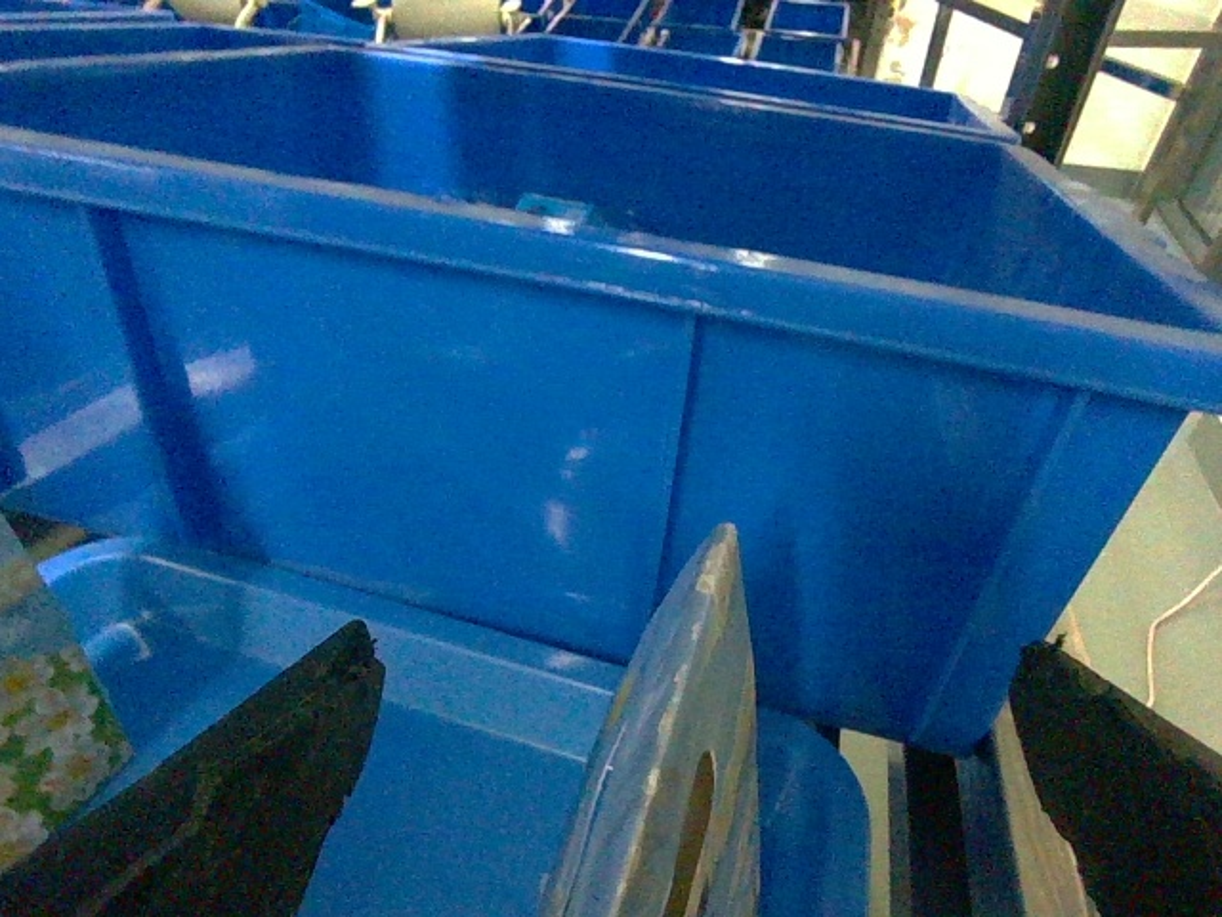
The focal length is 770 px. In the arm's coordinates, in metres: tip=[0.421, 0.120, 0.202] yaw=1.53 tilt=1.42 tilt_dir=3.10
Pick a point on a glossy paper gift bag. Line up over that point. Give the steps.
Glossy paper gift bag: pixel (659, 765)
Where the gripper would land: (686, 704)
Error right in the image ≈ -0.005 m
Error up in the image ≈ -0.011 m
Image right, in the arm's axes = (cos(yaw), sin(yaw)) = (cos(1.53), sin(1.53)) = (0.041, 0.999)
Image up, in the arm's axes = (-sin(yaw), cos(yaw)) = (-0.999, 0.041)
Move = error right × image right + error up × image up = -0.005 × (0.041, 0.999) + (-0.011) × (-0.999, 0.041) = (0.011, -0.005) m
New position = tip + move = (0.421, 0.120) + (0.011, -0.005) = (0.432, 0.115) m
Distance to move = √(0.011² + (-0.005)²) = 0.012 m
Lined up to begin with (within 0.02 m)? 0.012 < 0.02, so yes
